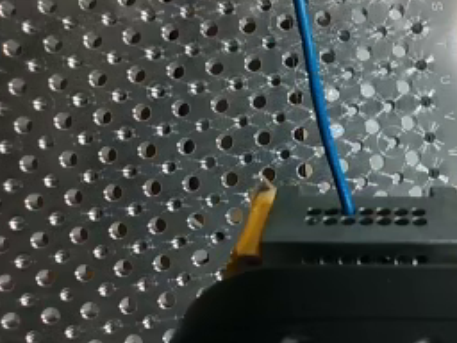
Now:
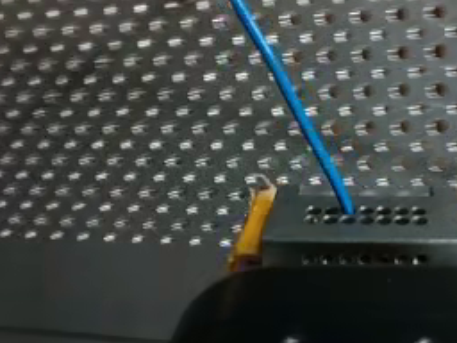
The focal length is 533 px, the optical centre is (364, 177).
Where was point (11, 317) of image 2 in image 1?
out of view
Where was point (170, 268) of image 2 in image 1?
out of view
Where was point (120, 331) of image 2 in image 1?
out of view
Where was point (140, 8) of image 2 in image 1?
out of view
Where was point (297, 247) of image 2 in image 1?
on the gripper
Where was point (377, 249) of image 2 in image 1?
on the gripper
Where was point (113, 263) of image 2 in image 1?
out of view
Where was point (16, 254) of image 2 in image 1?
out of view
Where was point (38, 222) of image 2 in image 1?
out of view
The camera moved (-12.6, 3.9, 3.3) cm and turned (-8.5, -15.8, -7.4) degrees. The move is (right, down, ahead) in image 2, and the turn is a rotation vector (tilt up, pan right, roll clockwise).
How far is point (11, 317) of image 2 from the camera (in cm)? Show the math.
In image 1: out of view, so can't triangulate
Depth ≈ 38.0 cm
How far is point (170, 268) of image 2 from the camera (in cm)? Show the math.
In image 1: out of view, so can't triangulate
Depth ≈ 34.6 cm
